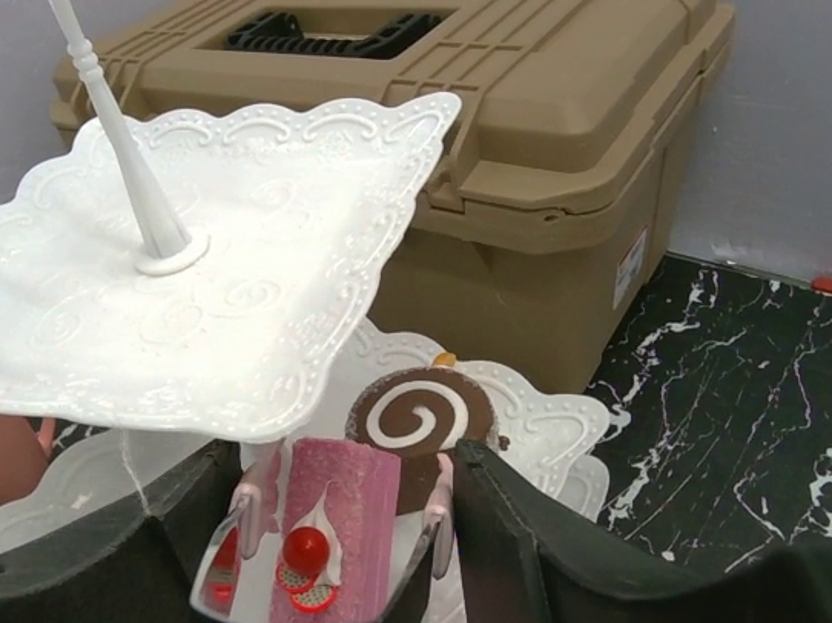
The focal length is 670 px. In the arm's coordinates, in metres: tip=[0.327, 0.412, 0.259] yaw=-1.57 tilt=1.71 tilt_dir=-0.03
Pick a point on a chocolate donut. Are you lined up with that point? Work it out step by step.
Chocolate donut: at (422, 410)
Spot straight below the gripper: (342, 453)
Gap right in the image ~ 0.011 m
Gap up in the image ~ 0.080 m
Image right, in the arm's axes = (cos(yaw), sin(yaw)) = (cos(-1.57), sin(-1.57)) = (0.001, -1.000)
Image up, in the arm's axes = (-sin(yaw), cos(yaw)) = (1.000, 0.001)
Move = gap right * image right + gap up * image up = 0.011 * (0.001, -1.000) + 0.080 * (1.000, 0.001) = (0.080, -0.011) m
Target = tip + move = (0.327, 0.412) + (0.080, -0.011) = (0.407, 0.401) m
Length of the move = sqrt(0.080**2 + (-0.011)**2) = 0.081 m
Lined up (within 0.02 m)? 0.081 >= 0.02, so no
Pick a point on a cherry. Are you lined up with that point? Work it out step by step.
Cherry: at (306, 548)
Spot straight below the gripper: (342, 453)
Gap right in the image ~ -0.023 m
Gap up in the image ~ 0.011 m, after correcting for the viewing angle (in raw pixels, the point is below the landing spot)
Image right, in the arm's axes = (cos(yaw), sin(yaw)) = (cos(-1.57), sin(-1.57)) = (0.001, -1.000)
Image up, in the arm's axes = (-sin(yaw), cos(yaw)) = (1.000, 0.001)
Move = gap right * image right + gap up * image up = -0.023 * (0.001, -1.000) + 0.011 * (1.000, 0.001) = (0.011, 0.023) m
Target = tip + move = (0.327, 0.412) + (0.011, 0.023) = (0.338, 0.435) m
Length of the move = sqrt(0.011**2 + 0.023**2) = 0.025 m
Lined up (within 0.02 m)? 0.025 >= 0.02, so no
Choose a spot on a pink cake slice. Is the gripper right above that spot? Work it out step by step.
Pink cake slice: at (341, 468)
Spot straight below the gripper: (342, 453)
Gap right in the image ~ -0.013 m
Gap up in the image ~ 0.037 m, after correcting for the viewing angle (in raw pixels, the point is below the landing spot)
Image right, in the arm's axes = (cos(yaw), sin(yaw)) = (cos(-1.57), sin(-1.57)) = (0.001, -1.000)
Image up, in the arm's axes = (-sin(yaw), cos(yaw)) = (1.000, 0.001)
Move = gap right * image right + gap up * image up = -0.013 * (0.001, -1.000) + 0.037 * (1.000, 0.001) = (0.037, 0.013) m
Target = tip + move = (0.327, 0.412) + (0.037, 0.013) = (0.364, 0.425) m
Length of the move = sqrt(0.037**2 + 0.013**2) = 0.039 m
Lined up (within 0.02 m)? 0.039 >= 0.02, so no
